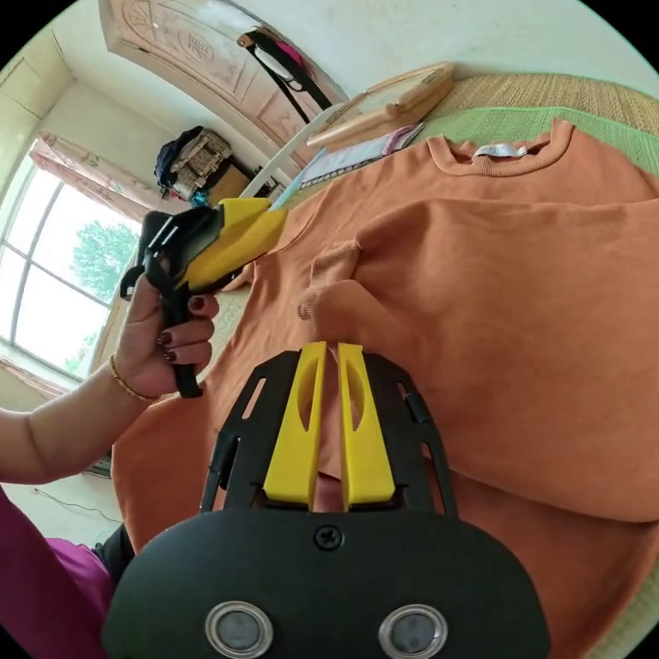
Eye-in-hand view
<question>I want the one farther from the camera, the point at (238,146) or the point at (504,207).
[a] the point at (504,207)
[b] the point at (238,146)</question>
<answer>b</answer>
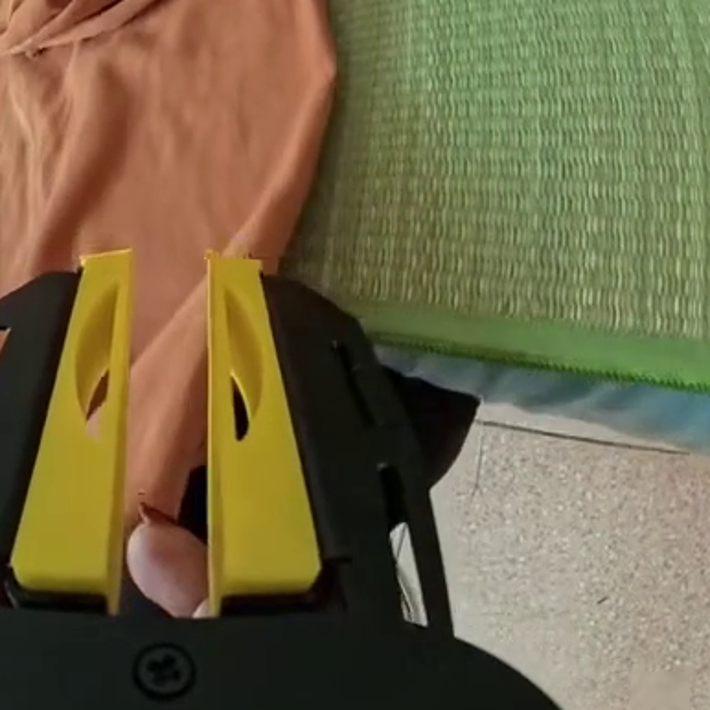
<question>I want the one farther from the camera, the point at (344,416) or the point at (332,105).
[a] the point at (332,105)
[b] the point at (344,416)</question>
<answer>a</answer>
